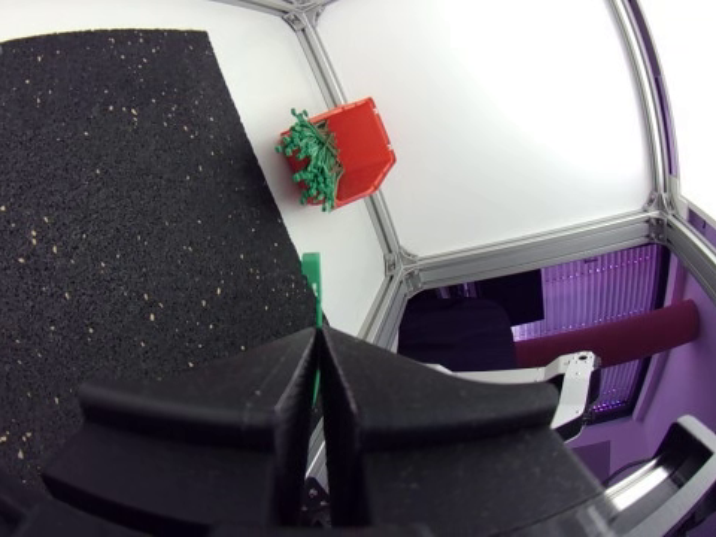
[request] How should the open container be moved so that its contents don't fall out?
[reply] Keep it upright and move it slowly.
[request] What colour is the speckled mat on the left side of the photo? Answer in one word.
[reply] Black
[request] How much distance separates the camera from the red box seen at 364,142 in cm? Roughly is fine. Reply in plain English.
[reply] Estimated at 65 cm.
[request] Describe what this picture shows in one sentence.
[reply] A black gripper holds a thin green item near a speckled black mat, with a red bin of green stick-like pieces beside a metal-framed white enclosure.
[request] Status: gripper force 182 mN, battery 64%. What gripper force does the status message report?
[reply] 182 mN
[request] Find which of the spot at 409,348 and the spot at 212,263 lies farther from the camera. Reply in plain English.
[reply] The spot at 409,348 is farther.
